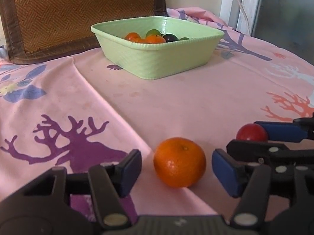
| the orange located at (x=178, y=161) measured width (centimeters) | 3.5 |
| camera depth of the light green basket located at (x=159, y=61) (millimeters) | 266 |
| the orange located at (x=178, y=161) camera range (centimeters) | 13.4 |
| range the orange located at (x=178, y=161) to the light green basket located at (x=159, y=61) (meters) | 0.160 |
